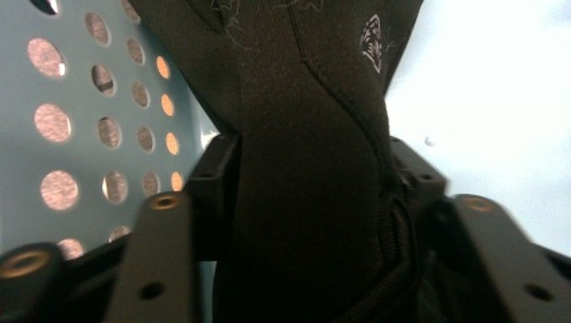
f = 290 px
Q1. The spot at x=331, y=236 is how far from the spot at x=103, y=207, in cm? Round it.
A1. I get 6 cm.

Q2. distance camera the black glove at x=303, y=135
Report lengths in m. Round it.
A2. The camera is 0.07 m from the black glove at x=303, y=135.

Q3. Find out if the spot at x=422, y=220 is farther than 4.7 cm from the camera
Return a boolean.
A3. true

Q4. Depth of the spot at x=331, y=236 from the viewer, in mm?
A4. 69 mm from the camera.

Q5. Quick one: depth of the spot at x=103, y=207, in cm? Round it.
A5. 7 cm.

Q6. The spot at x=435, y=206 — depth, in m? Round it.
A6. That's 0.07 m.

